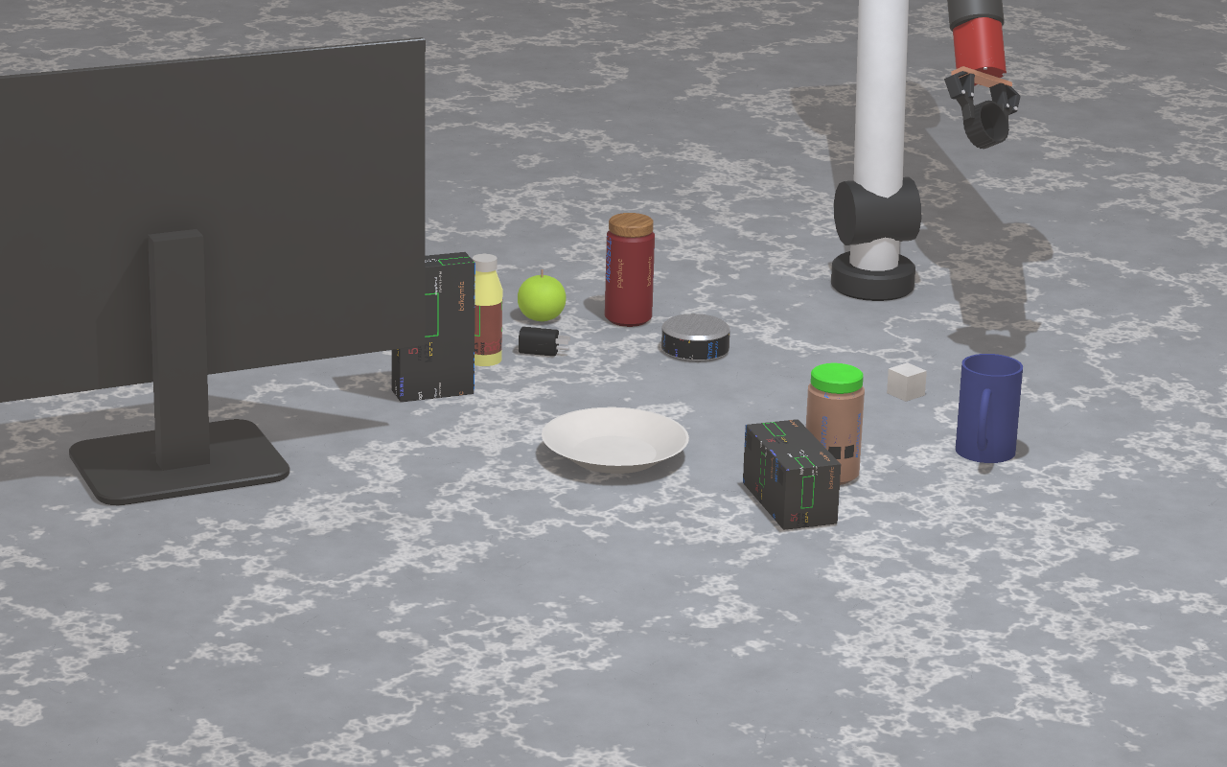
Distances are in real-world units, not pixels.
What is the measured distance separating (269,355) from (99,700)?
61.1 centimetres

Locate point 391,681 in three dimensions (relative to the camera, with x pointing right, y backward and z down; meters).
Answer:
(-0.215, -2.794, 0.288)

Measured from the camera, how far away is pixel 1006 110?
3.454 meters

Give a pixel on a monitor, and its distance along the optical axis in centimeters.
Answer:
(207, 240), 316.4 centimeters

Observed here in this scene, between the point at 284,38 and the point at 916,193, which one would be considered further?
the point at 284,38

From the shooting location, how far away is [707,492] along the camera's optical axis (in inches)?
126.82

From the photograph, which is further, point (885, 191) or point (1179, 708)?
point (885, 191)

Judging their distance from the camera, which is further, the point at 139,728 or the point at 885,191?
the point at 885,191

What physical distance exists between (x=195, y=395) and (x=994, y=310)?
1.130 meters

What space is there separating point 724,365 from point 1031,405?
382mm

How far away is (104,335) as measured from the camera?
3.154 metres

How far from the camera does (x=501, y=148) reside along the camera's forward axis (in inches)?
171.83

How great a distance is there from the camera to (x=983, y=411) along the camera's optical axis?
3.258 meters

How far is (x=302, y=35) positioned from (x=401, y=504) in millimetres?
1912

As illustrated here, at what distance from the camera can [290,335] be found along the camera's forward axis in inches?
127.82

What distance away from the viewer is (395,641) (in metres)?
2.869

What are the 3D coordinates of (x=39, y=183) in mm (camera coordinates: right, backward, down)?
(-609, -3062, -212)

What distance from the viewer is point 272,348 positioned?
3.243m

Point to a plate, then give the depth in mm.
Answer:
[614, 438], 3344 mm
